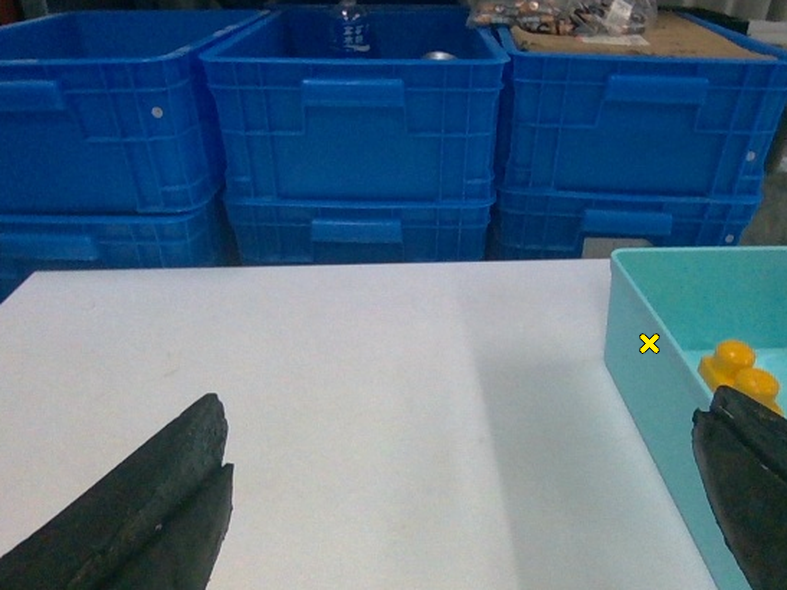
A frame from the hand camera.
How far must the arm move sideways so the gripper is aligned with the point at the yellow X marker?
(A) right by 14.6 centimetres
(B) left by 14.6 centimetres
A
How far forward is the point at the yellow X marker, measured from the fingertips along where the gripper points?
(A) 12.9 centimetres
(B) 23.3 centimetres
B
